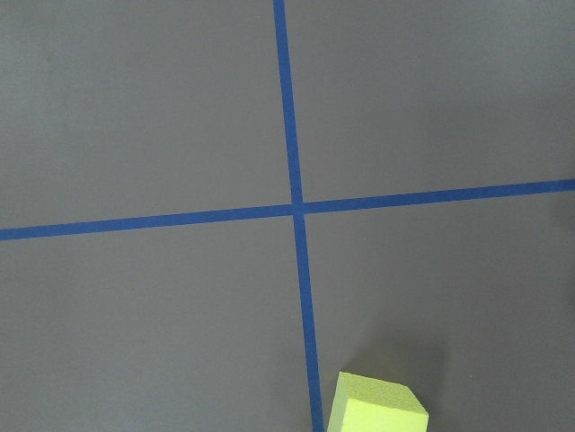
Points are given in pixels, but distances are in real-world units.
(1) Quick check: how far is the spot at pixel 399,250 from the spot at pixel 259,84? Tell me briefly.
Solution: Somewhere around 19.9 centimetres.
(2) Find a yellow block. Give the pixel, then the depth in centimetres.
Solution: 377,406, 30.3 centimetres
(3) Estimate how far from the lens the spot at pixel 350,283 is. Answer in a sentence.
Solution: Its depth is about 37.7 centimetres.
